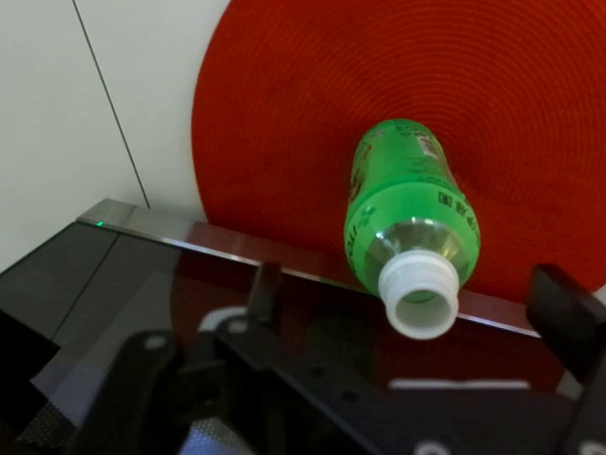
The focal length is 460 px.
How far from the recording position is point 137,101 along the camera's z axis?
1.227 feet

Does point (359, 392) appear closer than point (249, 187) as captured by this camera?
Yes

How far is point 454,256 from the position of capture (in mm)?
206

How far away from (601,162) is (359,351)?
23.4 centimetres

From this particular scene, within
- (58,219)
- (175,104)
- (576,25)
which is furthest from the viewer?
(58,219)

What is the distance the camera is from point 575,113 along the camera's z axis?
33.1 cm

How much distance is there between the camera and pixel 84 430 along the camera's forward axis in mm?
85

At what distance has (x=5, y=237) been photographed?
44.4cm

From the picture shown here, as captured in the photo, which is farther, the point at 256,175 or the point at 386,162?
the point at 256,175

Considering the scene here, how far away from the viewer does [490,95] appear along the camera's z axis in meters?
0.335

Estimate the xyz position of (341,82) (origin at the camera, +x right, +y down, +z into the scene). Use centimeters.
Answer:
(2.9, -10.8, 34.6)

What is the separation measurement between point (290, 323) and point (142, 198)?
0.191m

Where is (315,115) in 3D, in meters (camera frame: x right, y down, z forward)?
(0.010, -0.086, 0.359)

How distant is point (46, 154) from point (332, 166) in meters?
0.244

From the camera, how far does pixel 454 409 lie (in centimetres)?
8.9

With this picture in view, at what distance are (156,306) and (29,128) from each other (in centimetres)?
21.9

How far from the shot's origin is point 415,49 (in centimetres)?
33.0

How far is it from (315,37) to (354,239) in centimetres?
18.0

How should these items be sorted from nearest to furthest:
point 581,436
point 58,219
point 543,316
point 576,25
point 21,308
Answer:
point 581,436
point 543,316
point 21,308
point 576,25
point 58,219

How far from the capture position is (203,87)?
14.19 inches

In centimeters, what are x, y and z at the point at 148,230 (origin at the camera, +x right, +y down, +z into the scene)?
(-11.6, 0.2, 35.4)

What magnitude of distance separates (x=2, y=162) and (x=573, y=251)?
0.491m

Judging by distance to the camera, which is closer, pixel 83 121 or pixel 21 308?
pixel 21 308
